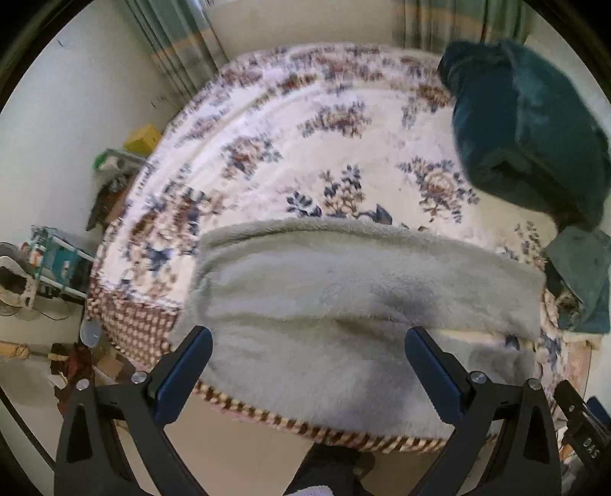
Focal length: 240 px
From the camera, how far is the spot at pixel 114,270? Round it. Roughly 0.71 m
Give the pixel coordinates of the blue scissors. Not in frame
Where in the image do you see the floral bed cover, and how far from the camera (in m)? 306,126, 0.77 m
